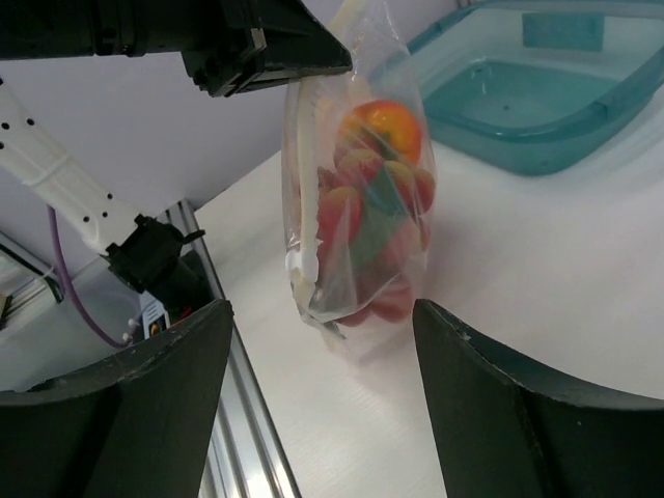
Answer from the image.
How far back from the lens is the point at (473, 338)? The camera is 11 cm from the point at (473, 338).
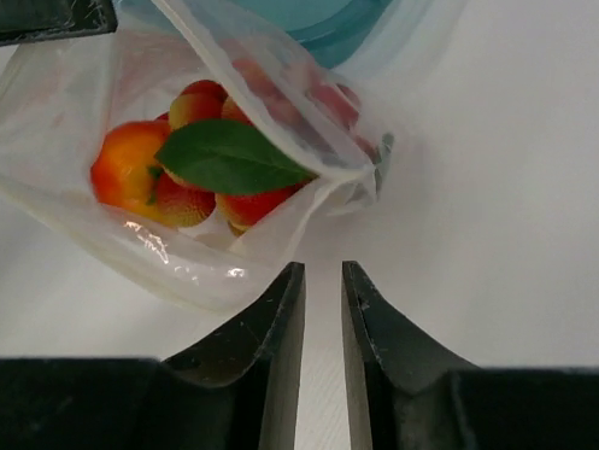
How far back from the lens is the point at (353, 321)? The camera is 10 cm from the point at (353, 321).
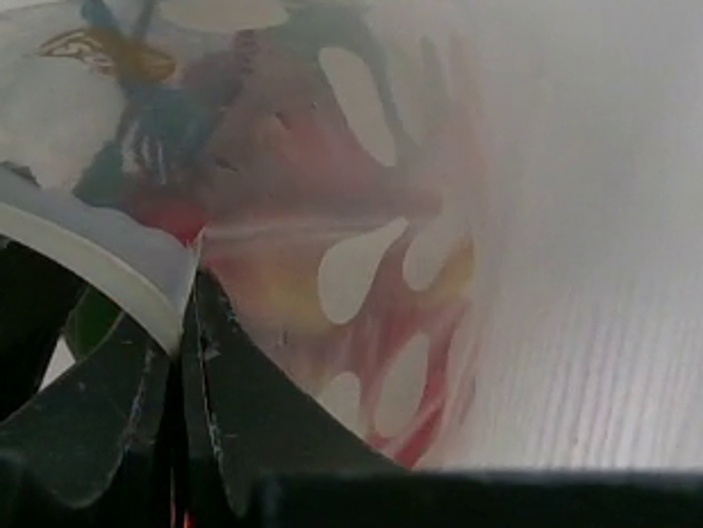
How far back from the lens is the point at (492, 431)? The camera is 37 cm from the point at (492, 431).
